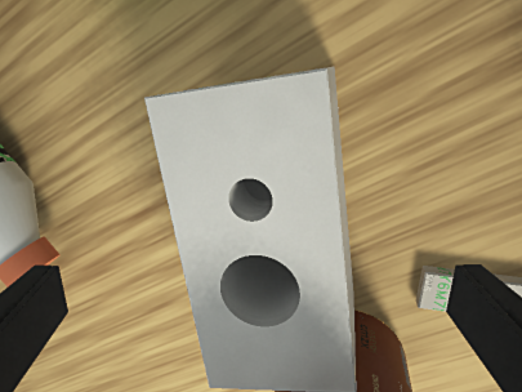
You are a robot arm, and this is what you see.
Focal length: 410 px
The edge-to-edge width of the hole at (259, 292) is 2.9 cm.
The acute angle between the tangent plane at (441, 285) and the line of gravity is 90 deg.
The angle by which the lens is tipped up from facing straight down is 21 deg.
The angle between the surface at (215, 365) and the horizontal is 0 deg.
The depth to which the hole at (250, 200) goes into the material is 2.3 cm.
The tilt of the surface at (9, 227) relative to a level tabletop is 66 deg.
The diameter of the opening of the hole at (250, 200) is 1.5 cm.
